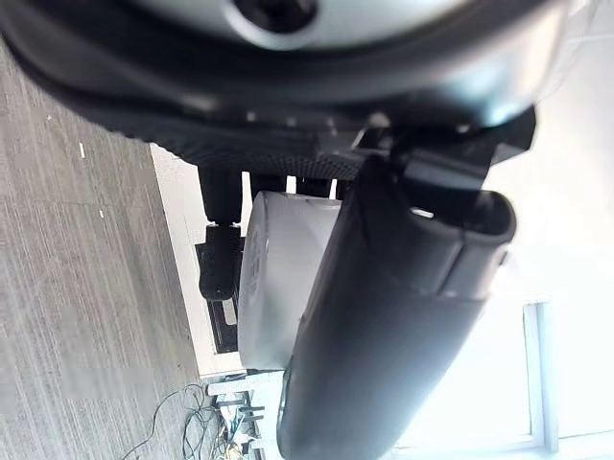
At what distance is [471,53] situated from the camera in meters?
0.041

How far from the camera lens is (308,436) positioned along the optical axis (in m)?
0.078

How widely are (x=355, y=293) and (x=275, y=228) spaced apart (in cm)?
4.9

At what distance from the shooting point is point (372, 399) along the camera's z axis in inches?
2.65

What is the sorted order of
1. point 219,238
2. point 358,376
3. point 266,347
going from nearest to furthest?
point 358,376 < point 266,347 < point 219,238

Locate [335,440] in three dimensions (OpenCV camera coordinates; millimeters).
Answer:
(4, 52, 76)

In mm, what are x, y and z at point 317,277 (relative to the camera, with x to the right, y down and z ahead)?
(0, 8, 67)

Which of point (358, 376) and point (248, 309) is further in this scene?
point (248, 309)

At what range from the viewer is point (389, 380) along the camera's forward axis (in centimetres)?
6.4

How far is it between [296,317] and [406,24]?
81 mm

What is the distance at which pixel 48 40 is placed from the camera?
41 millimetres

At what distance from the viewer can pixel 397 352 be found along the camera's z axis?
0.197 ft

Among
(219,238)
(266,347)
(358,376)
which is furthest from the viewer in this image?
(219,238)

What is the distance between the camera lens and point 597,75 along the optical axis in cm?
111.8

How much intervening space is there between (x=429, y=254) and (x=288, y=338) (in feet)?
0.210

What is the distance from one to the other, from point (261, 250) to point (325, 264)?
0.039 meters

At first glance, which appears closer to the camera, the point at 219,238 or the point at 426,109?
the point at 426,109

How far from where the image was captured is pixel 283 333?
0.098 m

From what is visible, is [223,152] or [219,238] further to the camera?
[219,238]

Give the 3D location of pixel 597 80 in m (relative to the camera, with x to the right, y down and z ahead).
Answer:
(1.083, -0.621, 1.120)

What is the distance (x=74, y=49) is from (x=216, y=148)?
0.026 meters

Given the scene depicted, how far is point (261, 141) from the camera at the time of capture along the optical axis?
55 mm
